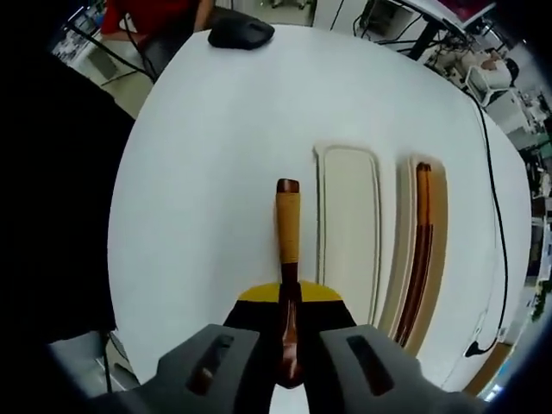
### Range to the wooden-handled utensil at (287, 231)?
10.3 cm

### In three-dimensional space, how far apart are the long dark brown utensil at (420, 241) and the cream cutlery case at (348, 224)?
8.0 cm

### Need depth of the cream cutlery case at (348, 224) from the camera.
14.2 cm

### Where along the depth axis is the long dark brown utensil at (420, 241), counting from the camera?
13.6 cm

